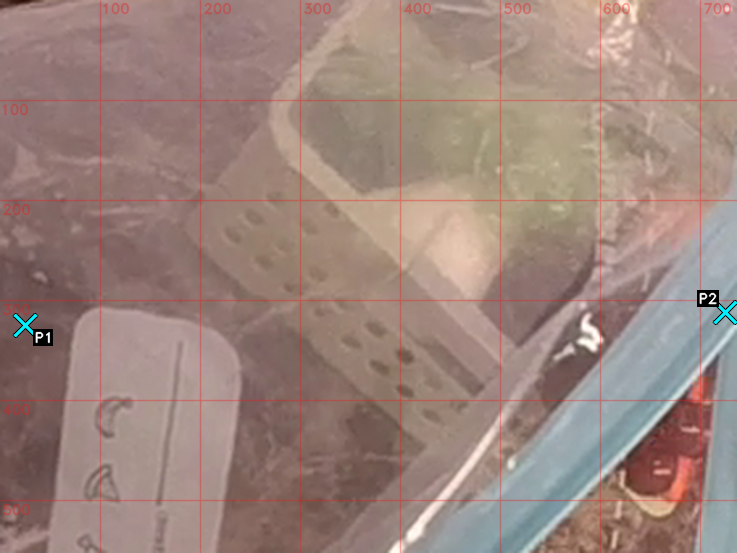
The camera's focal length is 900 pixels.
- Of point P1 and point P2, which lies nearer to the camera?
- Point P2.
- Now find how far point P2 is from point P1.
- 23.6cm.
